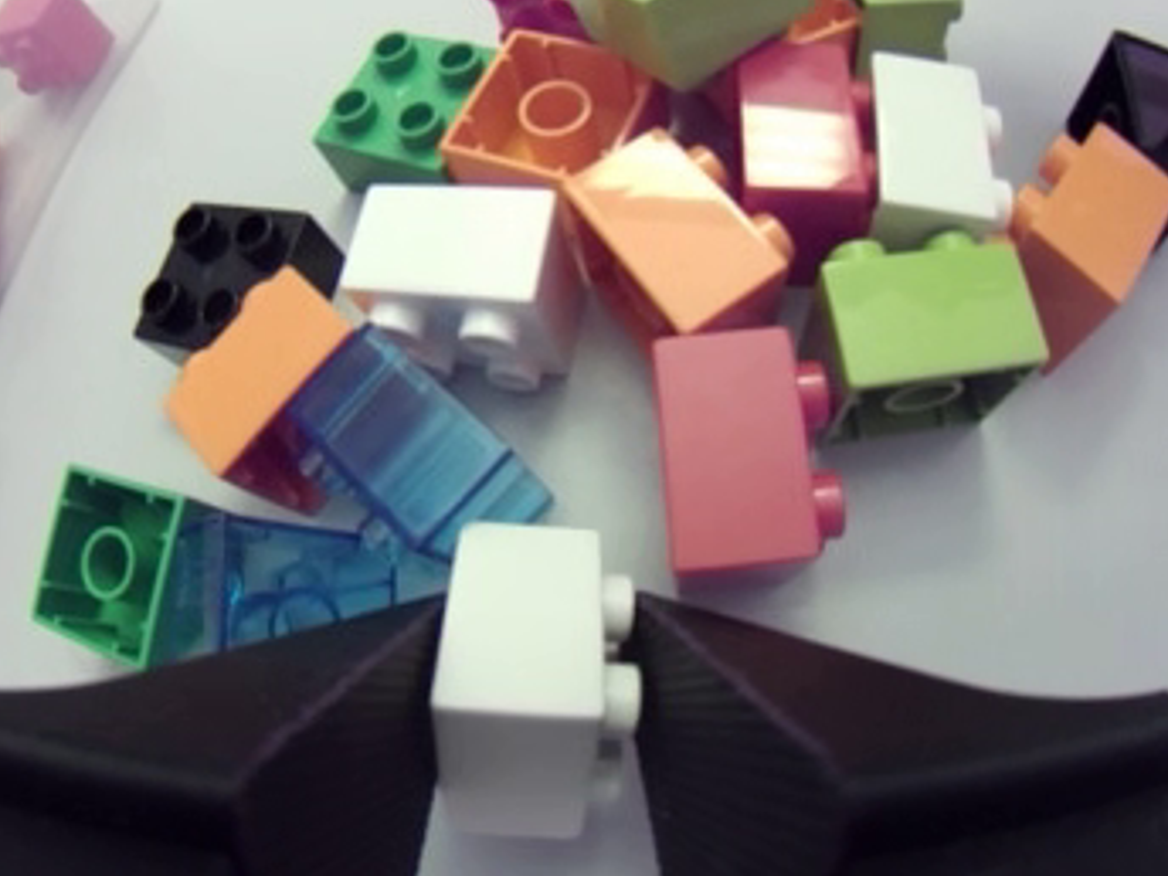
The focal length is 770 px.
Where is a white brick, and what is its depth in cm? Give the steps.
Pixel: (517, 684)
Endpoints: (437, 671), (606, 692)
Apparent size = √((606 - 437)² + (692 - 671)²) = 170 px
Real size ≈ 2.0 cm
Depth = focal length · real size / apparent size = 770 · 2.0 / 170 = 9.1 cm
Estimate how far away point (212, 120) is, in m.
0.18
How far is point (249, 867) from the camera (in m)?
0.04
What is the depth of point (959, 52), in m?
0.14
